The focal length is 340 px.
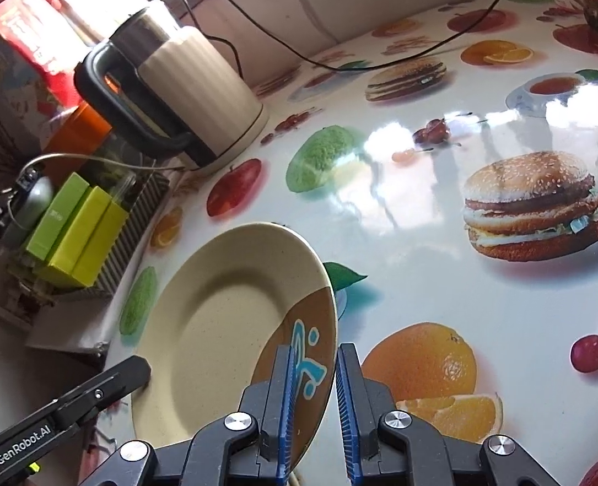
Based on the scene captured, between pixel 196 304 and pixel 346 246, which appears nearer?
pixel 196 304

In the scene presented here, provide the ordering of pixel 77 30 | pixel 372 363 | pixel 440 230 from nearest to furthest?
pixel 372 363 < pixel 440 230 < pixel 77 30

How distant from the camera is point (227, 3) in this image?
46.3 cm

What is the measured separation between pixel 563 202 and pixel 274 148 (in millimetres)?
303

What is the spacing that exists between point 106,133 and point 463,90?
541 mm

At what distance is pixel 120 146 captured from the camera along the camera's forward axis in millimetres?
546

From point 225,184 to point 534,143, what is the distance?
1.090 feet

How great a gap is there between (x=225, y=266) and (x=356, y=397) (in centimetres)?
11.8

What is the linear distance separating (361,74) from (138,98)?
0.899 feet

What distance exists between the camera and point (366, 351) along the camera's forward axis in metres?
0.180

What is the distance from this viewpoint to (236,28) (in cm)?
50.2

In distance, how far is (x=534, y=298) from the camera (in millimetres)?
140

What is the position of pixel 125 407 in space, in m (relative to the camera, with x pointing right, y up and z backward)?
(-0.179, -0.164, -0.283)

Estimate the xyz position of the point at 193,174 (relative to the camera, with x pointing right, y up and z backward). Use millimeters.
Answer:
(-161, 105, -493)

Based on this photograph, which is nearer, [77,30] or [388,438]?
[388,438]

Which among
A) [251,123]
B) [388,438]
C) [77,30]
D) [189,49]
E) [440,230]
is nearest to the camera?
[388,438]

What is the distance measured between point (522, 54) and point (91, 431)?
621 millimetres

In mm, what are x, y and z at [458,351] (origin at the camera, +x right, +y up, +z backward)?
(80, -54, -151)

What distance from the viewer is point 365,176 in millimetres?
265

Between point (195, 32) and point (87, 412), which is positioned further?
point (195, 32)

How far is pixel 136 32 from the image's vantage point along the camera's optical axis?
31.4 cm

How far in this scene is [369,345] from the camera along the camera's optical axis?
0.596ft

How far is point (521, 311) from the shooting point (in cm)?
14.1
